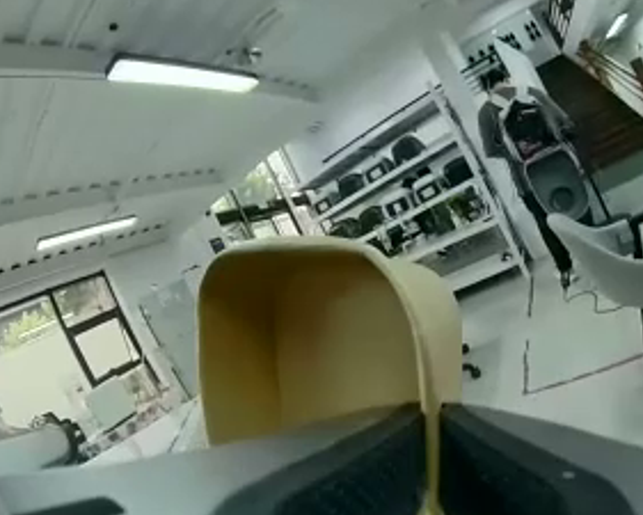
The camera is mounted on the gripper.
- distance the point at (472, 175) to the point at (124, 165) (m): 3.6
- depth to the point at (559, 337) (m): 1.6
- camera proximity the point at (472, 175) vs the point at (124, 165): point at (472, 175)
- estimated depth of the point at (390, 60) (m): 3.4
- estimated 3D distance, the point at (307, 17) to the point at (390, 60) (m): 1.2
